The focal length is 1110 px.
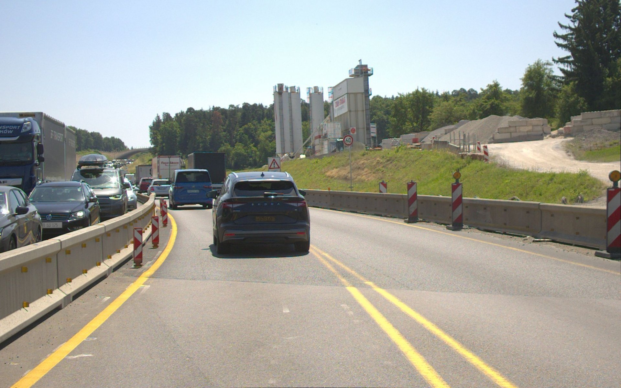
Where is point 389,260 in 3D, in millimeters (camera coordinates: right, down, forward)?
(1427, 1226, 19455)

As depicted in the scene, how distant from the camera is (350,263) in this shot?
19.1 metres

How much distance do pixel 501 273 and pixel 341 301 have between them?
4.07 m

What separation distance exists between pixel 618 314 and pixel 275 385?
17.3 ft

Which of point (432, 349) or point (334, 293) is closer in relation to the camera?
point (432, 349)

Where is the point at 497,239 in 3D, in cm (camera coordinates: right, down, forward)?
(421, 108, 2458)

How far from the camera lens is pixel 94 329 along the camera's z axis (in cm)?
1143

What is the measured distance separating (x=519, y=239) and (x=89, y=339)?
15.0m

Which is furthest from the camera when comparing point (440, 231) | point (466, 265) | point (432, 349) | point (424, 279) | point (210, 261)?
point (440, 231)

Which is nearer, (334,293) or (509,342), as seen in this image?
(509,342)

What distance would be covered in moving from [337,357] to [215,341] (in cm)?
149

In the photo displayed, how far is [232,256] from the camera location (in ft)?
68.3

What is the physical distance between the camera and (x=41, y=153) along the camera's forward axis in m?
41.0

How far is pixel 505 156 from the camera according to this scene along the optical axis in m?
75.2

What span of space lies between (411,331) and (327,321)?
1060 mm

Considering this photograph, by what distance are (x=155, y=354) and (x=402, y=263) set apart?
961cm

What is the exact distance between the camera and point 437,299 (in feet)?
44.8

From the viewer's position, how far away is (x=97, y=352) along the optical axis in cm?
985

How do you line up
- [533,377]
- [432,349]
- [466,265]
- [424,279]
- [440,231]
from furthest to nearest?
[440,231], [466,265], [424,279], [432,349], [533,377]

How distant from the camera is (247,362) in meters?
9.17

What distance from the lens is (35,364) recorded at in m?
9.40

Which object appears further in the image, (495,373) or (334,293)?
(334,293)

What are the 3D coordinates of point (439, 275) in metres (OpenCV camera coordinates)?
(1.96, 1.27, 16.56)
